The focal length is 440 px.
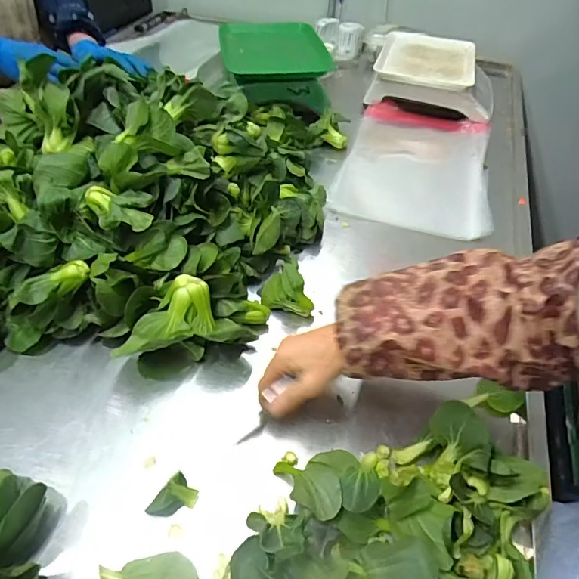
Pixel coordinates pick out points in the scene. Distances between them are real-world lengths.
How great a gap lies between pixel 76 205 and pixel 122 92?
211 millimetres

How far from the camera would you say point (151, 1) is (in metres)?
1.42

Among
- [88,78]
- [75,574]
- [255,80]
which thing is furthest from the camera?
[255,80]

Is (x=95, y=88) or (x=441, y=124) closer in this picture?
(x=95, y=88)

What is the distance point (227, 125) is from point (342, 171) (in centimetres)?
27.8

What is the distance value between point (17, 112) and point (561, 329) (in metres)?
0.69

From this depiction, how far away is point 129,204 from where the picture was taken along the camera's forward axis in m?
0.52

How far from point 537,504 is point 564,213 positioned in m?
1.49

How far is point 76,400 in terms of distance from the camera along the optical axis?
48.2 centimetres

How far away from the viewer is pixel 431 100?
933 millimetres

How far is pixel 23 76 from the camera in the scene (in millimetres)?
564

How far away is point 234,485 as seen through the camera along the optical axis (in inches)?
17.15

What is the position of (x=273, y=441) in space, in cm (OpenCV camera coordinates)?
(-1.7, 16.1, 46.7)

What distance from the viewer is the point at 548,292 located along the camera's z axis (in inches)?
13.93

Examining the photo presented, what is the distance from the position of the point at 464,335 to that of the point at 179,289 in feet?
1.00

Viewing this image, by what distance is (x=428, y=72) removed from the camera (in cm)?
92.4

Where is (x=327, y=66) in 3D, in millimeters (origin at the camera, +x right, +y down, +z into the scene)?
(88, -512, 1010)

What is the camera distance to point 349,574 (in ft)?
1.22

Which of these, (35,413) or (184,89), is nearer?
(35,413)

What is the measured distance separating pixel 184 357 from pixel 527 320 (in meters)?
0.37

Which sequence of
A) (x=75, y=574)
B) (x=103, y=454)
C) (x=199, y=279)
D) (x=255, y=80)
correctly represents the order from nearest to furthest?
1. (x=75, y=574)
2. (x=103, y=454)
3. (x=199, y=279)
4. (x=255, y=80)

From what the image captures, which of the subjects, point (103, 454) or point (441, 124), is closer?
point (103, 454)

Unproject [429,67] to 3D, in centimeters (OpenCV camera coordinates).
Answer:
(30.6, -48.4, 96.0)
